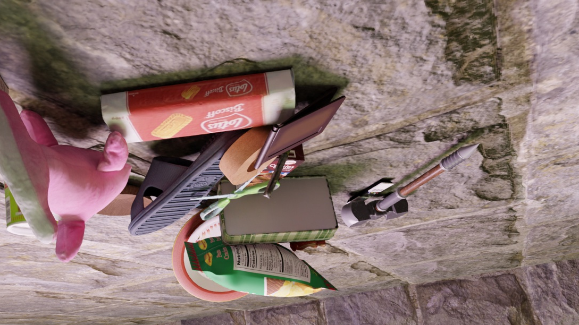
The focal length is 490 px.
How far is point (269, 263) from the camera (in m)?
0.853
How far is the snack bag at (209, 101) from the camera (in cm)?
57.9
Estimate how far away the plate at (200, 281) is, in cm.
101.8
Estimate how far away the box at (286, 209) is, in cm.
86.3
